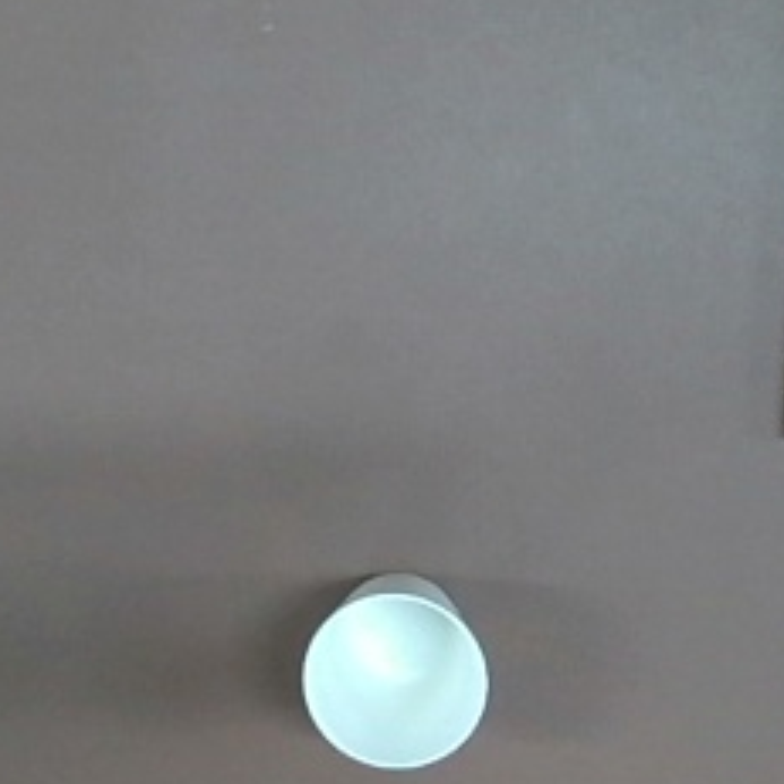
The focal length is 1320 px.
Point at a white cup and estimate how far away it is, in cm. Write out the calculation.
Pixel: (392, 663)
Opposite edges: (333, 613), (463, 743)
Apparent size = √((463 − 333)² + (743 − 613)²) = 184 px
Real size ≈ 8.5 cm
Distance from the camera = focal length × real size ÷ apparent size = 1320 × 8.5 ÷ 184 = 61.0 cm
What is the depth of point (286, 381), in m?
0.60
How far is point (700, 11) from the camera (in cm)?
55.5
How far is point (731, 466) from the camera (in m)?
0.60
